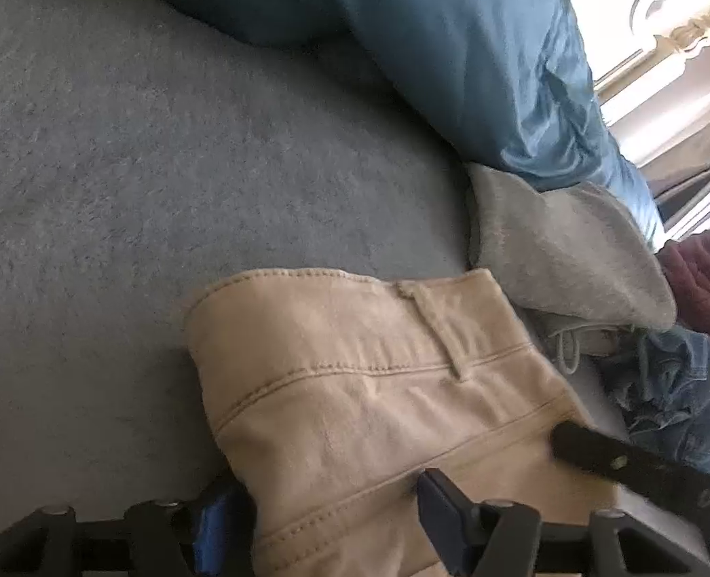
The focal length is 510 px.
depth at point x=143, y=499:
13.3 centimetres.
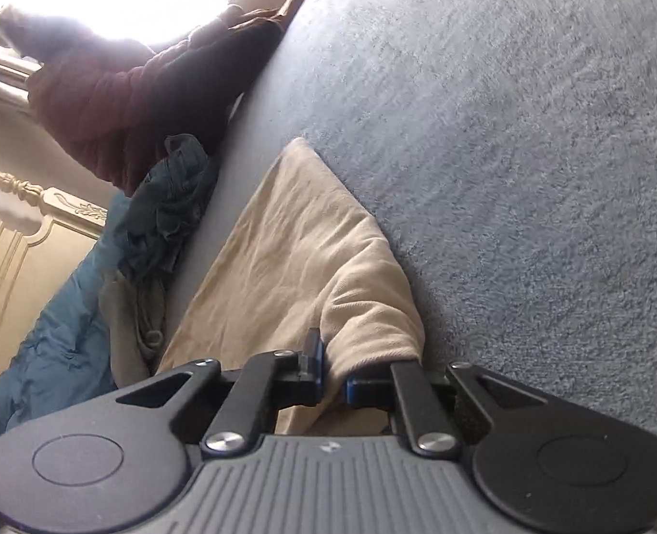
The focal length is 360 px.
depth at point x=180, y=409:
6.7 centimetres.
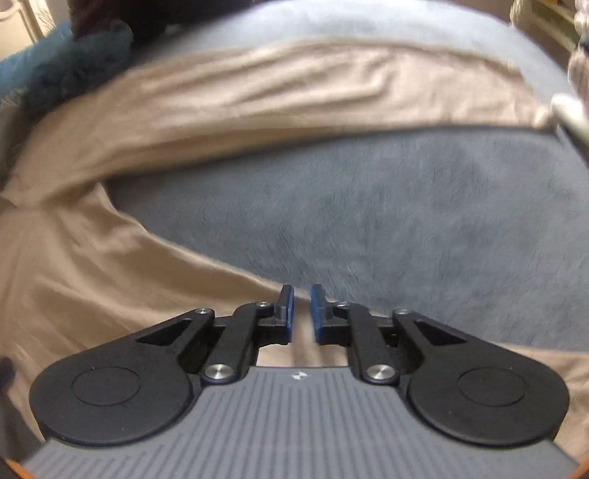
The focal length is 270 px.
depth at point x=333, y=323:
9.4 centimetres.
